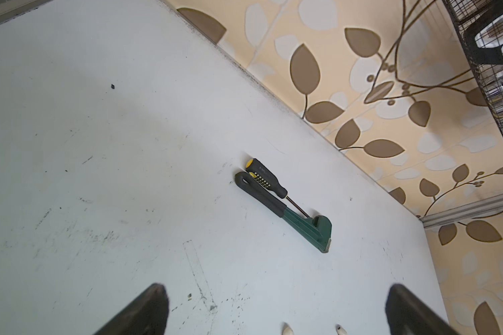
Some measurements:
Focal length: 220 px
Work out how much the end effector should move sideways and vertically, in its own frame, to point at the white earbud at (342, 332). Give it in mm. Right: 109mm and down: 314mm.
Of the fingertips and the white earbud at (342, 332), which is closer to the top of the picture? The fingertips.
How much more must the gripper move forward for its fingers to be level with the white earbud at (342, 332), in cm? 15.9cm.
